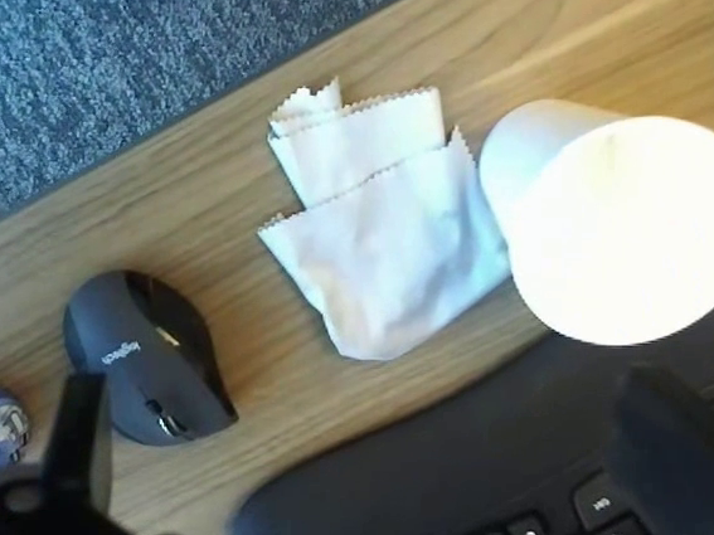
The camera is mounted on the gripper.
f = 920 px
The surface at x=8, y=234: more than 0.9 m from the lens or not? no
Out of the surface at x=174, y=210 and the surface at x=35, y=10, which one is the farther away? the surface at x=35, y=10
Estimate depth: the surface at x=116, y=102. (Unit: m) about 1.141 m
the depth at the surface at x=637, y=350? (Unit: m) about 0.476 m
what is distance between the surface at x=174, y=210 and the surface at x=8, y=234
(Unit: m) about 0.084 m
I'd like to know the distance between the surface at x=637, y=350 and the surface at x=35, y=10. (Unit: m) about 0.883 m
